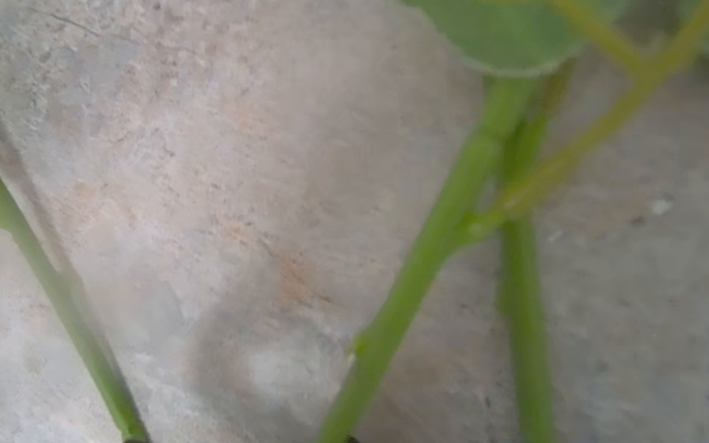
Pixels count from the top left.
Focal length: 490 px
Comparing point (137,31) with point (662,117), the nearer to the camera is point (662,117).
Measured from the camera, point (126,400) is 12.1 cm away.
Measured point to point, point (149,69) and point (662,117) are 9.2 cm apart.
